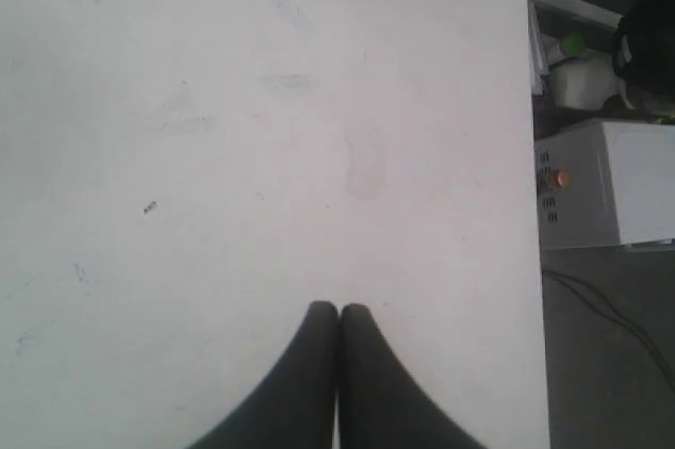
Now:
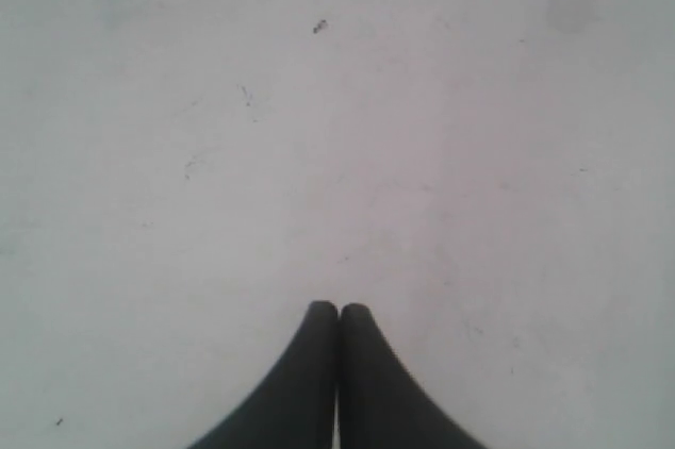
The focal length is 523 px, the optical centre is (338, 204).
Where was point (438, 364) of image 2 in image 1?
out of view
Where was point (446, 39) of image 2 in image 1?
[269, 209]
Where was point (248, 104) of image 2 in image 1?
[87, 280]
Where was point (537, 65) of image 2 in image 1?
[346, 224]
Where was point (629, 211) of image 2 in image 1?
[430, 336]
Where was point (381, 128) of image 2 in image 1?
[214, 288]
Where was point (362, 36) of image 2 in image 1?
[195, 211]
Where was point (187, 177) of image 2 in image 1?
[24, 354]
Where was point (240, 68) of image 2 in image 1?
[79, 248]
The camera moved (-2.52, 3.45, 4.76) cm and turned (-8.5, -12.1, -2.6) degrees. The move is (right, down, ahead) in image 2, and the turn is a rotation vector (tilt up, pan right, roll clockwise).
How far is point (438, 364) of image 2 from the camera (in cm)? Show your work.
In image 1: out of view, so can't triangulate
Estimated depth ≈ 24.0 cm
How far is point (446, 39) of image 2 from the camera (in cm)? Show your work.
In image 1: (269, 209)
Lens distortion: small
With the camera's turn undone = (269, 209) rotated by (8.5, 12.1, 2.6) degrees = (382, 130)
Parallax in y = 130 − 39 = 91 px
Pixels from centre = 130 − 204 = -74 px
Depth = (focal length × move down − pixels from centre × move ahead) ÷ parallax = (523 × 3.45 − (-74) × 4.76) ÷ 91 = (1804.35 − (-352.24)) ÷ 91 = 2156.59 ÷ 91 = 23.7 cm
